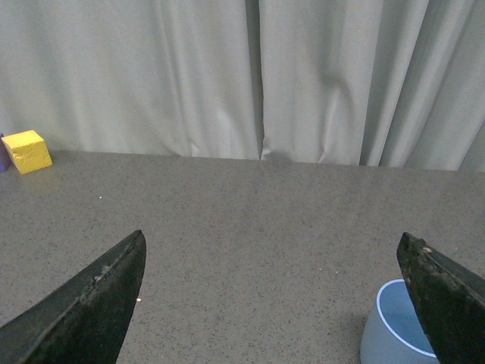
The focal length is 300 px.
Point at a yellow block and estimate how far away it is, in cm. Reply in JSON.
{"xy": [26, 151], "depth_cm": 59.6}
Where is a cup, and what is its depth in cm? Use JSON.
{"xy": [393, 334], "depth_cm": 25.4}
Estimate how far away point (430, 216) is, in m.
0.564
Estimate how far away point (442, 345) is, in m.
0.078
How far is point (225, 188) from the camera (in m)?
0.603
